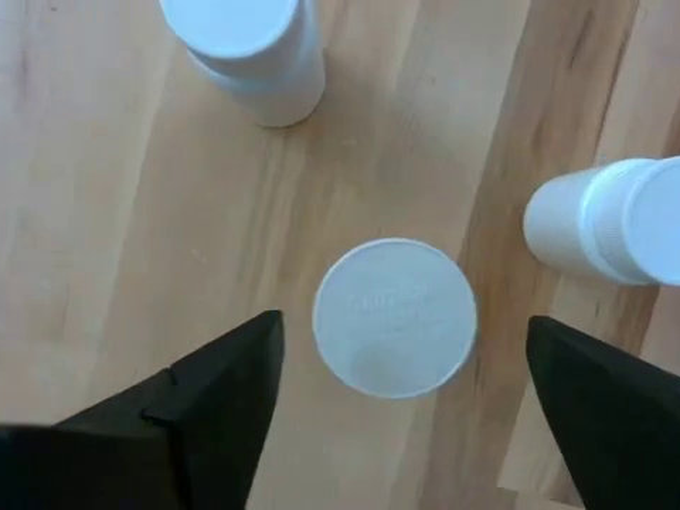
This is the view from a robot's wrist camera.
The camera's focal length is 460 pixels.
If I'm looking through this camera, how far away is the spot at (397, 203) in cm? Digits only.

18.8

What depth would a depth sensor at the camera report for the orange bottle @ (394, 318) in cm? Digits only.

12.4

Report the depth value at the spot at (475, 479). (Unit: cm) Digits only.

19.2

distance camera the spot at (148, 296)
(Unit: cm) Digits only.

19.3

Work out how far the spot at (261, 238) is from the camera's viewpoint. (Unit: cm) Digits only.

19.0

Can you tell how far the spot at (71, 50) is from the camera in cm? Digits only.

19.0

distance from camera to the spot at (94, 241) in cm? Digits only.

19.3

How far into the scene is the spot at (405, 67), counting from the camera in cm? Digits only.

18.5

